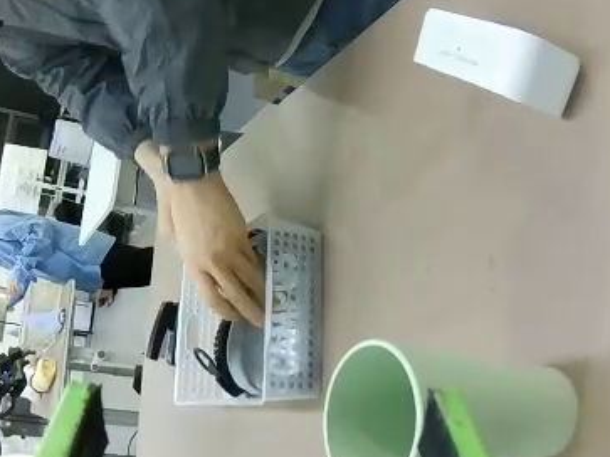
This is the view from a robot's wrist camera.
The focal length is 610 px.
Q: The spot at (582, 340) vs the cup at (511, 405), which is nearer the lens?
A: cup at (511, 405)
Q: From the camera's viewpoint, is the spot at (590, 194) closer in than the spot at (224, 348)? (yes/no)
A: yes
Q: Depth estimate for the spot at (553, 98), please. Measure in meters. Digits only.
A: 0.402
